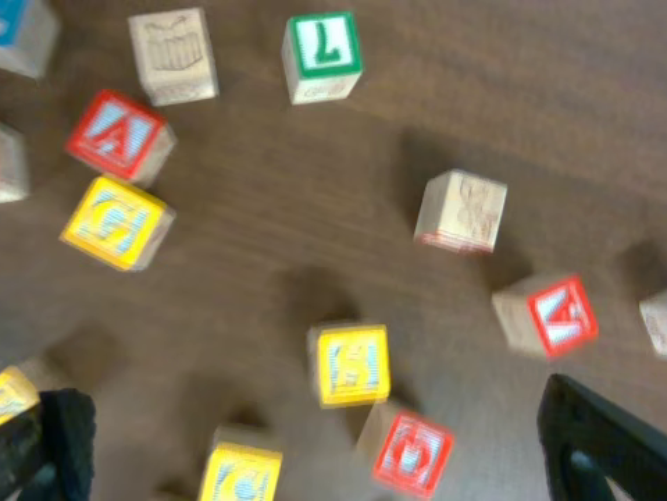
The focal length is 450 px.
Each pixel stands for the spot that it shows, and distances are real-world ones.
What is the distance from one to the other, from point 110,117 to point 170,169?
41 millimetres

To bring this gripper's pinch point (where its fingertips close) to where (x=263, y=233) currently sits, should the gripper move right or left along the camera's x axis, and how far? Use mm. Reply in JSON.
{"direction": "left", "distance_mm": 30}

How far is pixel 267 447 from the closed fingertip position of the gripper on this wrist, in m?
0.14

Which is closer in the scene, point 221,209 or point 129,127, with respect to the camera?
point 129,127

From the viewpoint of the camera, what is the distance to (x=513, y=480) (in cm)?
25.4

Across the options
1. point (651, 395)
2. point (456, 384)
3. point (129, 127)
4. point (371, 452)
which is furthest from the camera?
point (651, 395)

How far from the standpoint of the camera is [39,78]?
0.721ft

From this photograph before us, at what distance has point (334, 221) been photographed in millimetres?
244

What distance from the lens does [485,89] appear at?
26.4 centimetres

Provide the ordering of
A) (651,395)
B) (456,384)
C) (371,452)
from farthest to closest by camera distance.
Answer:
1. (651,395)
2. (456,384)
3. (371,452)

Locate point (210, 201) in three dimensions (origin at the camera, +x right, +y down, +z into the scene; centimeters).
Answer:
(-6.5, -2.6, 23.2)

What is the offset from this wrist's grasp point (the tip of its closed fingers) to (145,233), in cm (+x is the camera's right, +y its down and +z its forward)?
(-7.6, -4.2, 10.0)

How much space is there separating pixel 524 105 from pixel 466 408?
175 millimetres

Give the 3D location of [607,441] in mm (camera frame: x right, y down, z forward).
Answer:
(44, 31, 76)

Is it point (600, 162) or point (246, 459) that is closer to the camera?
point (246, 459)

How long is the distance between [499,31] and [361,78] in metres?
0.09

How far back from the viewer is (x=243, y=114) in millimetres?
238

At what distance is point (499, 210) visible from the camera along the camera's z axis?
8.98 inches

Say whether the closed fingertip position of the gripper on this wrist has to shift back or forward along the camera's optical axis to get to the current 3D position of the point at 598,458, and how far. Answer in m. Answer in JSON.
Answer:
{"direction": "back", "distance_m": 0.017}

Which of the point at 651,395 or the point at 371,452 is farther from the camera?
the point at 651,395

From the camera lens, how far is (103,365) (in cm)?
21.8

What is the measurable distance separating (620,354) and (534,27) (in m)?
0.20

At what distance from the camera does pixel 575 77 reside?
275 mm

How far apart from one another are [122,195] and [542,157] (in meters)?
0.23

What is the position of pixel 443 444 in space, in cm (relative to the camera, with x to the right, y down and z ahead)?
(5.1, 9.0, 21.3)

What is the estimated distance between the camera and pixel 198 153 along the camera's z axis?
0.23m
